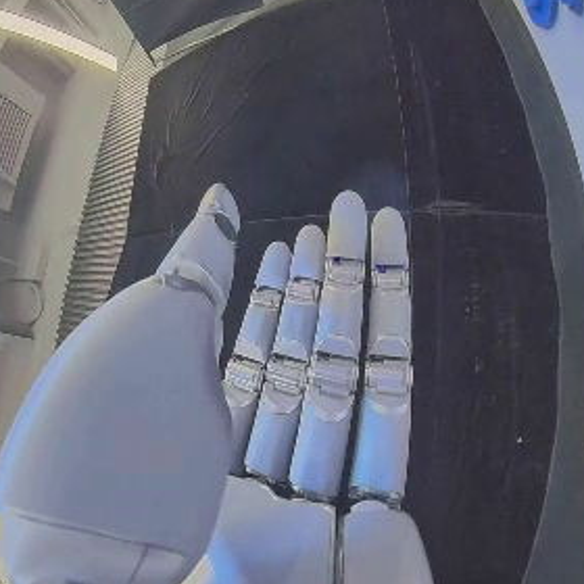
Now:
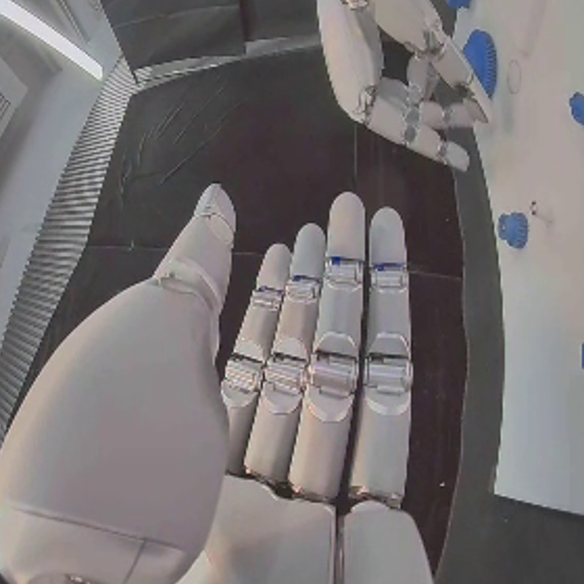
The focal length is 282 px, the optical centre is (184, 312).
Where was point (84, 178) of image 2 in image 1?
[115, 172]
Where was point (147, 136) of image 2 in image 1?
[174, 115]
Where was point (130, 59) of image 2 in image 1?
[144, 41]
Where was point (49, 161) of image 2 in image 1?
[78, 162]
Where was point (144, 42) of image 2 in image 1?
[156, 20]
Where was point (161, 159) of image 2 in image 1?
[192, 135]
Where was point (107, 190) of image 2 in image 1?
[140, 179]
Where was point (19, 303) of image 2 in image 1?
[67, 307]
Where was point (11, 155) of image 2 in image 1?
[40, 165]
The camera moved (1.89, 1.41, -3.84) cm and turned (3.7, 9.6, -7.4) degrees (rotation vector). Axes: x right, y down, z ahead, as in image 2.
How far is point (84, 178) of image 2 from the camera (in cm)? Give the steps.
Same point in image 1: (115, 172)
Lens distortion: too large to triangulate
Depth ≈ 139.2 cm
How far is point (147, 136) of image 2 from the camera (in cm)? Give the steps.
Same point in image 1: (174, 115)
Lens distortion: too large to triangulate
Depth ≈ 120.1 cm
